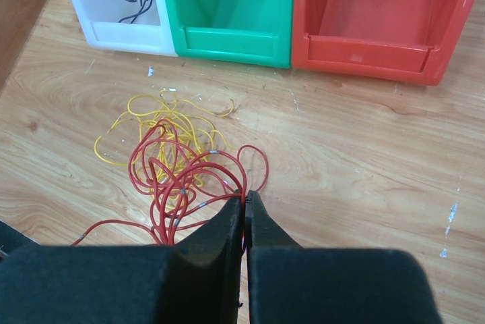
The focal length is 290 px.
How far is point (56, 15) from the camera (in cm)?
40.8
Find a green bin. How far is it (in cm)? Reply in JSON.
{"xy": [254, 18], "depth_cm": 31.4}
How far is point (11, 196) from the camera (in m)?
0.345
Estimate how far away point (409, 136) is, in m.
0.244
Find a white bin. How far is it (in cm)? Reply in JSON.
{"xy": [143, 36], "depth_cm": 29.9}
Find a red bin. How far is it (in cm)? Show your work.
Pixel: (337, 40)
Edge pixels: (292, 42), (456, 42)
Size in pixels = 456 - 292 = 164 px
Real size ≈ 11.9 cm
Depth = focal length * real size / size in pixels = 290 * 11.9 / 164 = 21.0 cm
